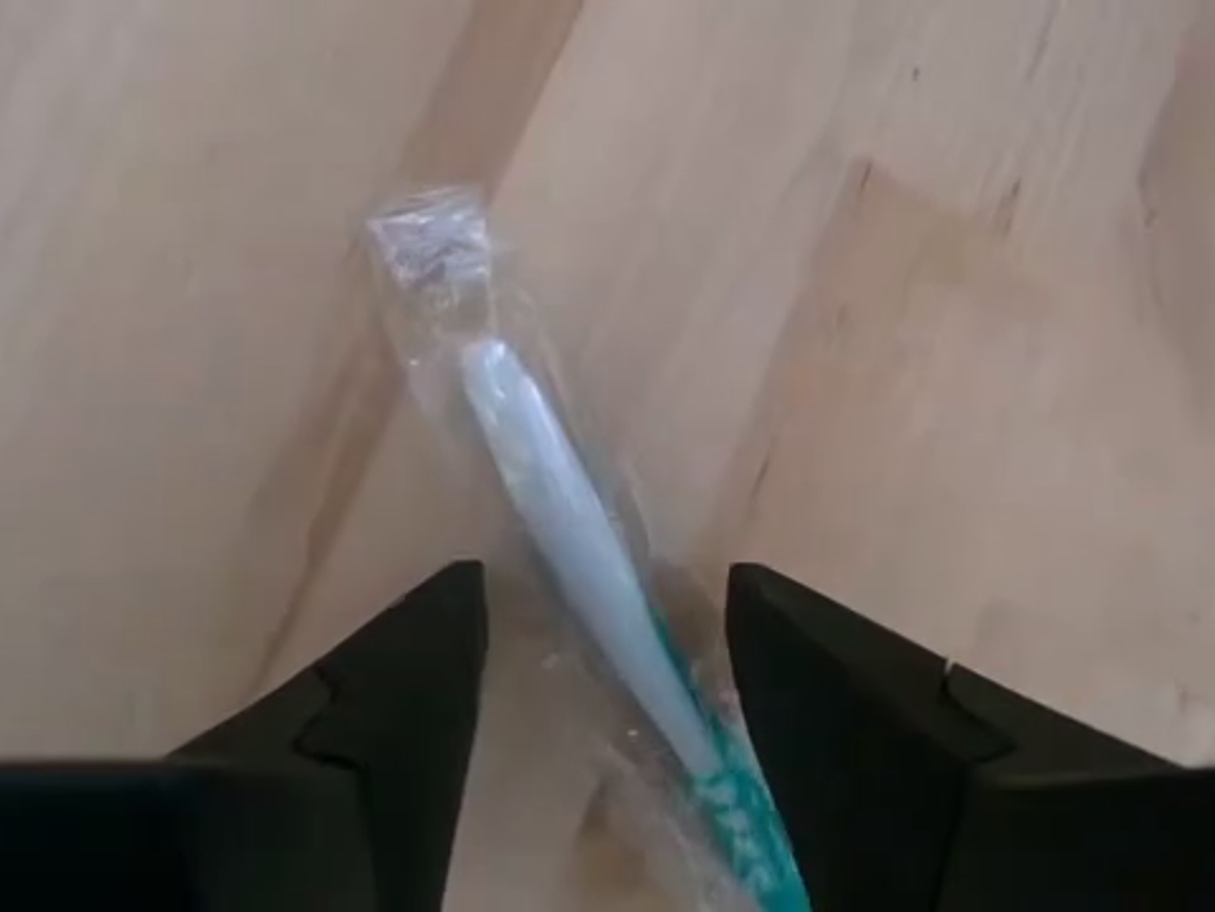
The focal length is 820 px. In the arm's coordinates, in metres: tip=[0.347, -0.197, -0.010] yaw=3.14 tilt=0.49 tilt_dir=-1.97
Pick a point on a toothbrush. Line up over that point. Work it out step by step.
Toothbrush: pixel (548, 497)
Where the gripper would land: (608, 606)
Offset right in the picture ~ -0.011 m
Offset up in the picture ~ 0.014 m
Picture right, in the arm's axes = (cos(yaw), sin(yaw)) = (cos(3.14), sin(3.14)) = (-1.000, 0.002)
Picture up, in the arm's axes = (-sin(yaw), cos(yaw)) = (-0.002, -1.000)
Move = offset right * picture right + offset up * picture up = -0.011 * (-1.000, 0.002) + 0.014 * (-0.002, -1.000) = (0.011, -0.014) m
Target = tip + move = (0.347, -0.197) + (0.011, -0.014) = (0.358, -0.211) m
Distance to move = sqrt(0.011**2 + (-0.014)**2) = 0.018 m
Lined up already (within 0.02 m)? 0.018 < 0.02, so yes
